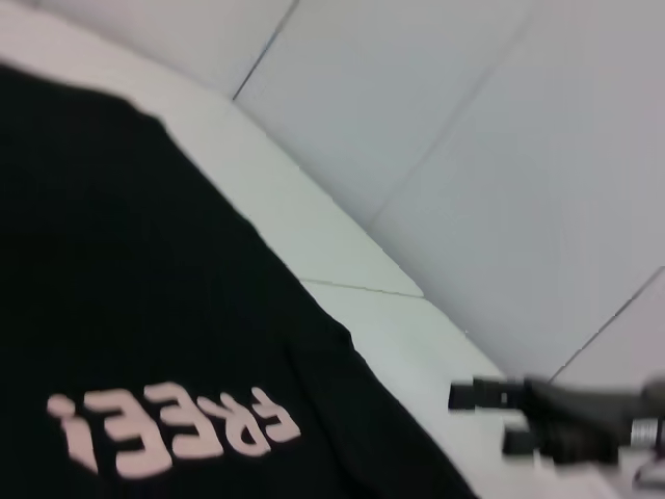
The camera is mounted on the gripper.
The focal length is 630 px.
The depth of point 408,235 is 100.6 centimetres.
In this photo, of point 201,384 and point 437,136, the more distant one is point 437,136.
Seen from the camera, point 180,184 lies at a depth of 66.6 centimetres.
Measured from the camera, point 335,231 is 92.1 centimetres away.
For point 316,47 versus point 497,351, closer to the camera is point 497,351.
